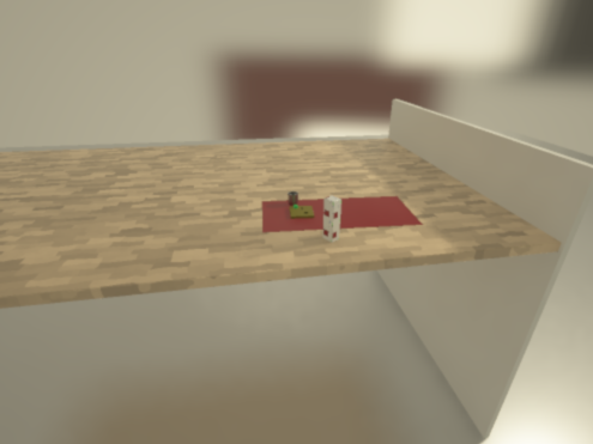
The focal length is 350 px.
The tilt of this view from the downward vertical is 63°.
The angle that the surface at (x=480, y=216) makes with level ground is 0°.
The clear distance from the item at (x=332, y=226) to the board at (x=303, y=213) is 0.109 metres.
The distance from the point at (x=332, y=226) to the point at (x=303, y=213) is 0.176 metres.
